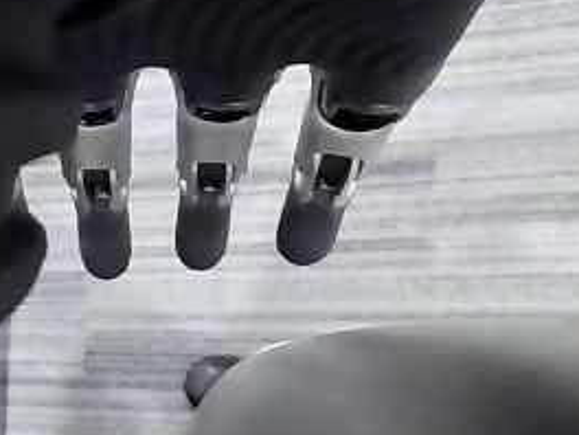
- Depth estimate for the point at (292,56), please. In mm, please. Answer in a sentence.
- The camera sees the point at (292,56) at a depth of 93 millimeters.
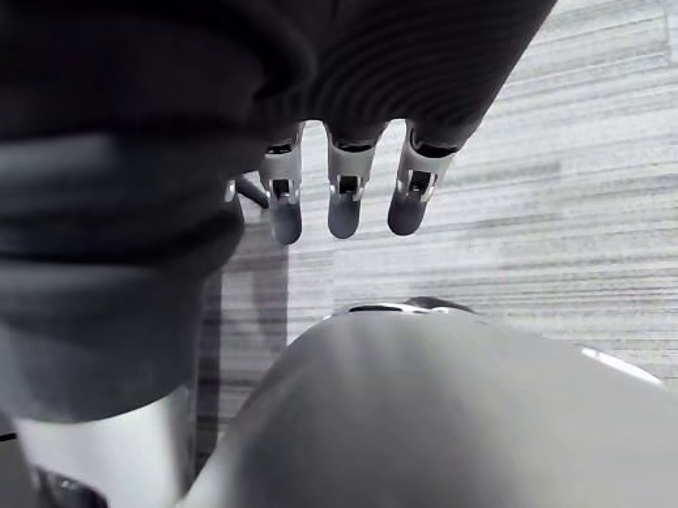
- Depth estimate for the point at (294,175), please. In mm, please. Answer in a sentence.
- The camera sees the point at (294,175) at a depth of 151 millimeters.
